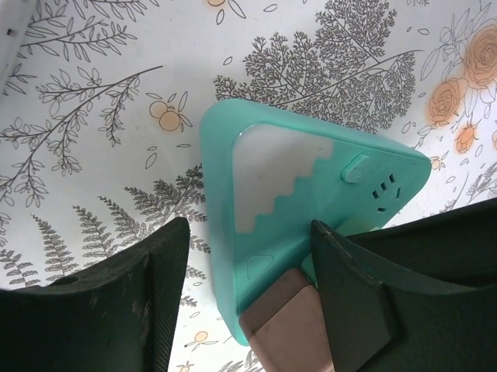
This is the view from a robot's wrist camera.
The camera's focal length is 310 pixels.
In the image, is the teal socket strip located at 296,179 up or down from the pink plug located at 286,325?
Up
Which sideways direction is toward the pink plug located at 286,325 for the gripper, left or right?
Right
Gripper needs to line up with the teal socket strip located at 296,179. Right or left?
Right
